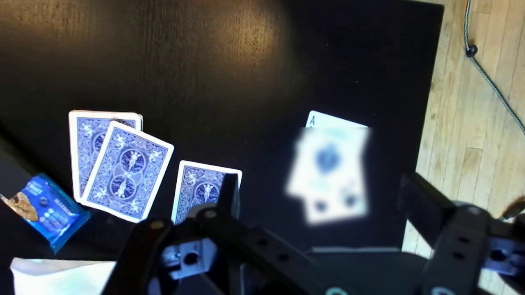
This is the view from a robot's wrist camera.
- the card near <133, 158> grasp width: 0.066 m
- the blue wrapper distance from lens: 0.292 m
